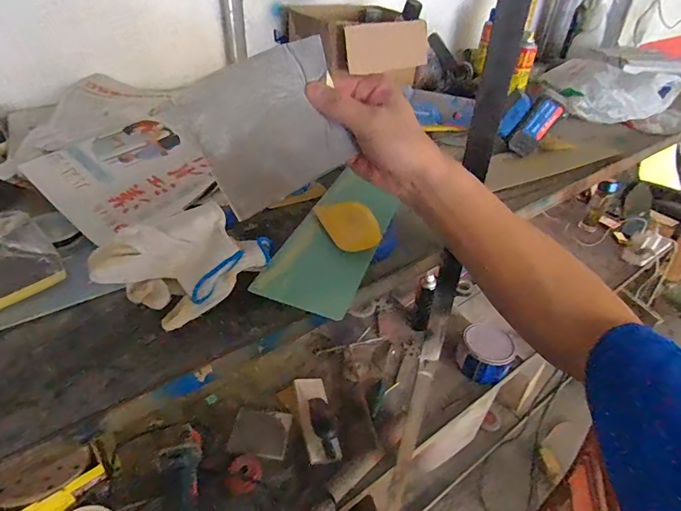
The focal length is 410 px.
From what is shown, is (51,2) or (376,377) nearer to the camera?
(51,2)

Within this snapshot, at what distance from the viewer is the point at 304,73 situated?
311 mm

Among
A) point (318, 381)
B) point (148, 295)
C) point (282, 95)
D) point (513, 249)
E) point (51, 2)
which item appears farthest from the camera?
point (318, 381)

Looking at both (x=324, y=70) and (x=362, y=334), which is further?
(x=362, y=334)

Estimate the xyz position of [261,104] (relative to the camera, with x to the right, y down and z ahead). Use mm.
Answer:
(-58, -111, 300)

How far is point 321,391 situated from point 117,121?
2.258ft

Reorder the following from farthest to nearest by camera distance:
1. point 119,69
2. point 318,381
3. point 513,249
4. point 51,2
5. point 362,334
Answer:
point 362,334 > point 318,381 > point 119,69 > point 51,2 > point 513,249

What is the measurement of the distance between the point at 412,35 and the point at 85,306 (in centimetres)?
71.2

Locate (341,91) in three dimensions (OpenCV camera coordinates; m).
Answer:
(0.001, -0.129, 0.321)

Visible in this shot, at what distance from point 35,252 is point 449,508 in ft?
4.658

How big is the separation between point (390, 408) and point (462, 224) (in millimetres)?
720

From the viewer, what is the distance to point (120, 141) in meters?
0.566

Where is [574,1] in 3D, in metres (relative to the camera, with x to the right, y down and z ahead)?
(0.713, -0.773, 1.243)

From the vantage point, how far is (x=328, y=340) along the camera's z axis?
1060 millimetres

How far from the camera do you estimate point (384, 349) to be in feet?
3.497

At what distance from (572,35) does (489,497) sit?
5.024 feet

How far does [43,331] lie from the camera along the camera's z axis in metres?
0.396

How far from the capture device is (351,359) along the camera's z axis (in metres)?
1.034

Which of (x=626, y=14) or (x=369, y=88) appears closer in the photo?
(x=369, y=88)

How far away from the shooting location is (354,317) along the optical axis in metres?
1.111

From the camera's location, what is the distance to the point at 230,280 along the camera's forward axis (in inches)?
16.85

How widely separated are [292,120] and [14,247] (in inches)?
11.78

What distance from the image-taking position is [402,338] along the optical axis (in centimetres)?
109.6
